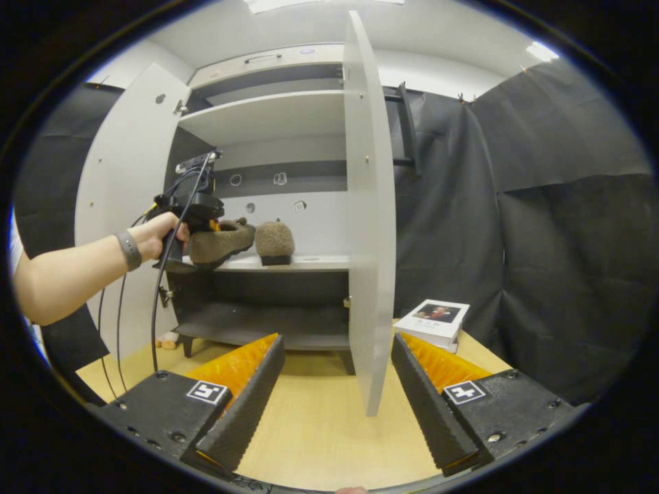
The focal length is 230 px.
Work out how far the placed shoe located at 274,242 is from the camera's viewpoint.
36.1 cm
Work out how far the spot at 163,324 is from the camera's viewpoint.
39.2 cm
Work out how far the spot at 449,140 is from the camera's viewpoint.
84.9 cm
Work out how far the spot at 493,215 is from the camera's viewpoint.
84.2 cm
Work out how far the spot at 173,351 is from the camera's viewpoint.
46.9 cm
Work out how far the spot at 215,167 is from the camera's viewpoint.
69.3 cm
